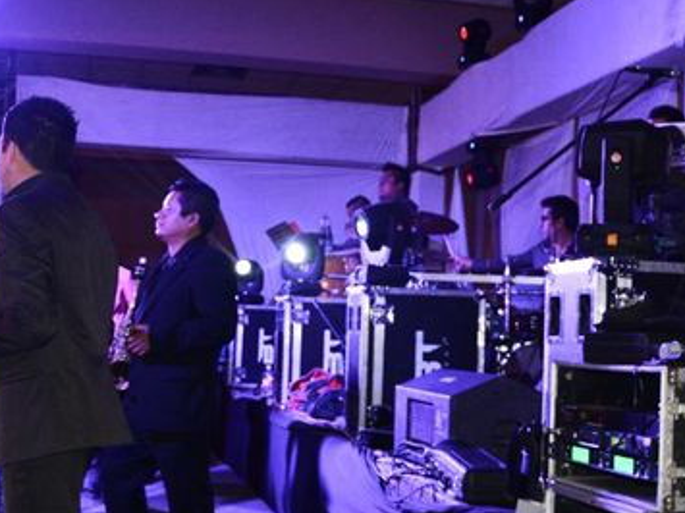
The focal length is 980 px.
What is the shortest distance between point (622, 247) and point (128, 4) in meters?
6.31

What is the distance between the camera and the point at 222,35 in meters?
8.25

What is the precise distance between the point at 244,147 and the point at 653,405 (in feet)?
23.2

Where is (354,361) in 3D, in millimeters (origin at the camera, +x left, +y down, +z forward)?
(-60, 536, 4965)

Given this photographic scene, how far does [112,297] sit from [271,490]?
3.40 m

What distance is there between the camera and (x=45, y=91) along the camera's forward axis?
881 cm

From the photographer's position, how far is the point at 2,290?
2477mm

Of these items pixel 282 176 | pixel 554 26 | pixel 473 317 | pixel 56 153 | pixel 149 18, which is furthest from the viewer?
pixel 282 176

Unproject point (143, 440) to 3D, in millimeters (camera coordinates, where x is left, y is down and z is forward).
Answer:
(800, 743, 3947)

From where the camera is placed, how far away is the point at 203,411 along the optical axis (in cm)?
398

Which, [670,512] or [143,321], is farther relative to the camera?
[143,321]

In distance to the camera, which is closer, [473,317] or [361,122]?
[473,317]

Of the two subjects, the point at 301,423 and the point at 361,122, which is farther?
the point at 361,122

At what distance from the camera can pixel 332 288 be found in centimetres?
737

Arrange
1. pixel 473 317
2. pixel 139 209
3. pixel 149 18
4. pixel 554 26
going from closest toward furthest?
pixel 473 317, pixel 554 26, pixel 149 18, pixel 139 209

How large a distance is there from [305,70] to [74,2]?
1982 millimetres

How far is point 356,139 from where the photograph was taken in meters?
9.53

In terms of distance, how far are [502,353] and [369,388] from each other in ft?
2.55

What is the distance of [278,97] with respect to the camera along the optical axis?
950 cm

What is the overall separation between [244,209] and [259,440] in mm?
3646

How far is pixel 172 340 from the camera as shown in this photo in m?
3.93

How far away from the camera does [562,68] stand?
21.7ft

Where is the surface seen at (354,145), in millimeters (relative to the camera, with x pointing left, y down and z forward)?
(-115, -1066, 9516)
